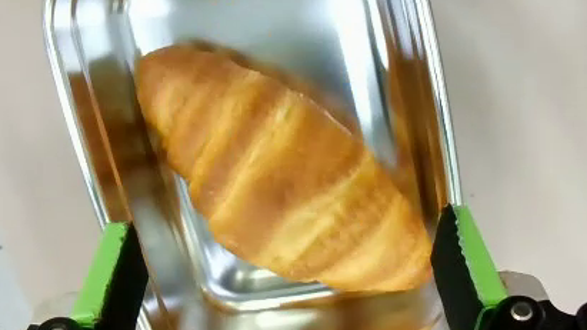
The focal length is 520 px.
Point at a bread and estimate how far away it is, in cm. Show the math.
Position in the image: (292, 190)
Edges: (225, 244), (326, 113)
Span in pixels = sqrt((326 - 225)**2 + (244 - 113)**2) = 165 px
Real span ~ 6.2 cm
Distance from the camera = focal length * real span / span in pixels = 520 * 6.2 / 165 = 19.5 cm
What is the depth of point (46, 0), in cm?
16.5
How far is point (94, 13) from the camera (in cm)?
19.2
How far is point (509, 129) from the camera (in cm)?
20.8
